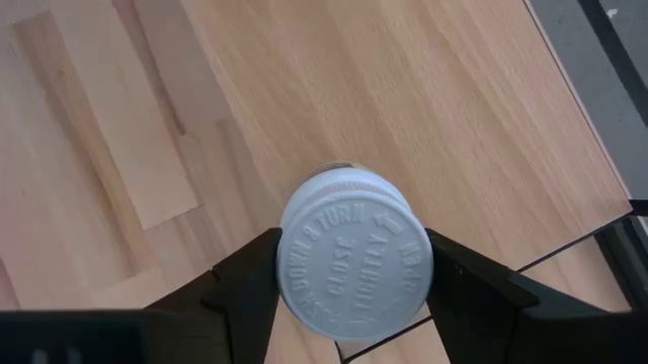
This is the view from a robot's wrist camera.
Question: closer to camera: the spot at (75, 179) or the spot at (410, 165)?
Answer: The spot at (410, 165).

Question: How far is the spot at (577, 205) from me, looking through this camera in m?
Answer: Approx. 0.194 m.

Question: For the log: distance between the spot at (575, 100) and the spot at (348, 192) in m?
Answer: Approx. 0.193 m.

